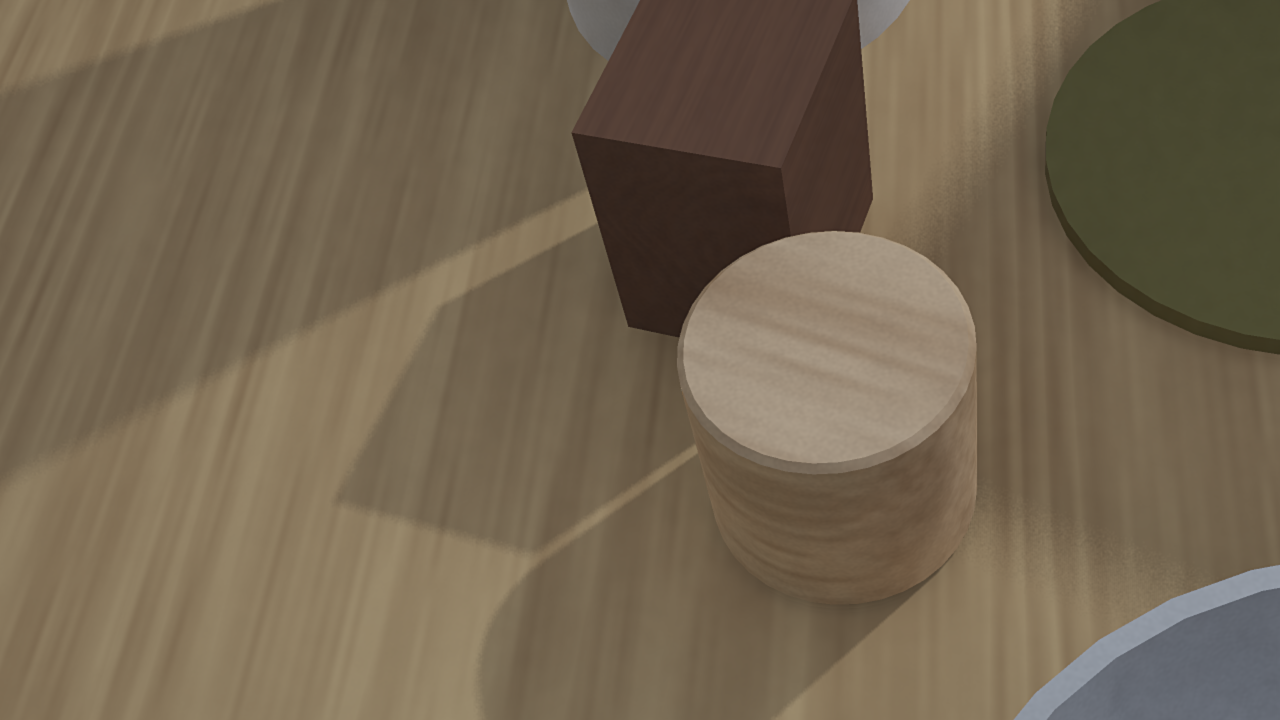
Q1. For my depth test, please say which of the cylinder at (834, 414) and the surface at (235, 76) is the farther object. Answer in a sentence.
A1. Seen from the camera, of the cylinder at (834, 414) and the surface at (235, 76) the further one is the surface at (235, 76).

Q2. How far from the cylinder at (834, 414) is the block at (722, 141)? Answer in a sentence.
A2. The distance from the block at (722, 141) to the cylinder at (834, 414) is 1.9 in.

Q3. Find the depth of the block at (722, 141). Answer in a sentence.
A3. Seen from the camera, the block at (722, 141) lies at a depth of 9.6 in.

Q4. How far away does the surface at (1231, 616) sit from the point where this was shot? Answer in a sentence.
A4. The camera's distance to the surface at (1231, 616) comes out to 7.9 in.

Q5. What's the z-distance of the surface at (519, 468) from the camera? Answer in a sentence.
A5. In camera coordinates, the surface at (519, 468) has a depth of 10.9 in.

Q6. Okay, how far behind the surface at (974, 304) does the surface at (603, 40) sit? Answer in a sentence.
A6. The surface at (603, 40) sits deeper in the scene than the surface at (974, 304), by 1.8 in.

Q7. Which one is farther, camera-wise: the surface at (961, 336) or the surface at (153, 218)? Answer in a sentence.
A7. Between the surface at (961, 336) and the surface at (153, 218), the object deeper in the scene is the surface at (153, 218).

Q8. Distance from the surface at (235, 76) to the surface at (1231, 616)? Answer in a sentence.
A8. The actual distance between the surface at (1231, 616) and the surface at (235, 76) is close to 9.3 in.

